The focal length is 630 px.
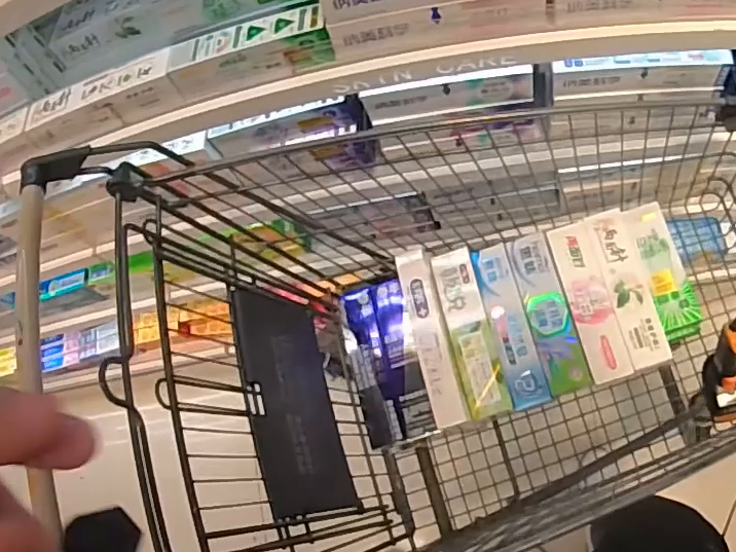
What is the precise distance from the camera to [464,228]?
866 mm

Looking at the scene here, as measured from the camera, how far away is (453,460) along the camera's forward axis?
877 millimetres

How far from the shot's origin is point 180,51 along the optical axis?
0.646 metres

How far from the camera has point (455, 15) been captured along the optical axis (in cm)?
58.9

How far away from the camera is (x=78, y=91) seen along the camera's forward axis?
2.228 feet

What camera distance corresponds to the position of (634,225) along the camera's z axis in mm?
790
